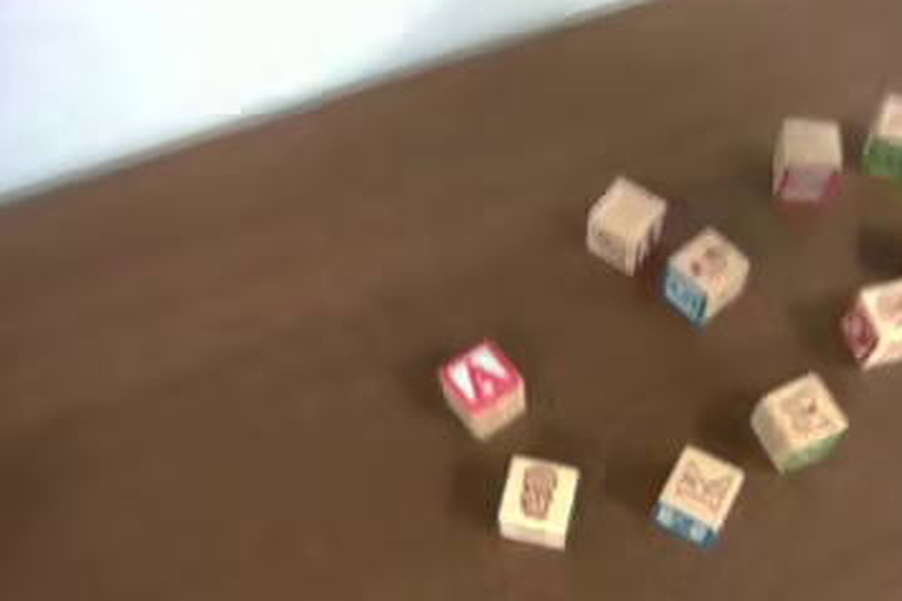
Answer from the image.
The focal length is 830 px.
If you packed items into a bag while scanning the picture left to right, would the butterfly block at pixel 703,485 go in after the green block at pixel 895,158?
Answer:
no
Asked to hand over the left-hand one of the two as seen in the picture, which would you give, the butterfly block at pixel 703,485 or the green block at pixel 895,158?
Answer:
the butterfly block
